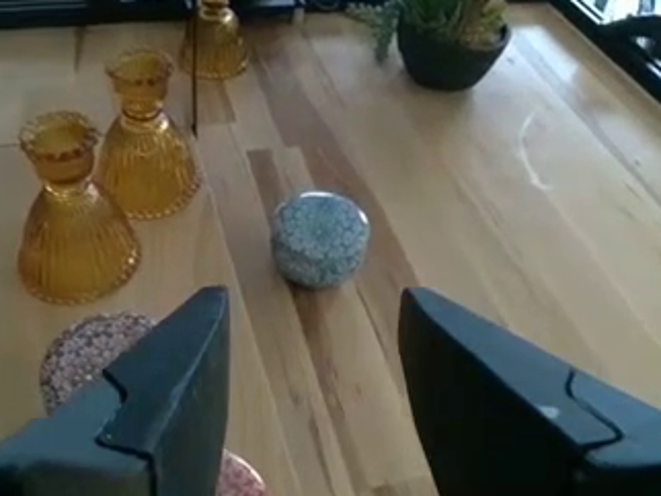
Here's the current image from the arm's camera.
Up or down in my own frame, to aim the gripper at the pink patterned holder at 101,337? down
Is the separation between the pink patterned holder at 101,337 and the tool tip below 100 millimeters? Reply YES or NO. NO
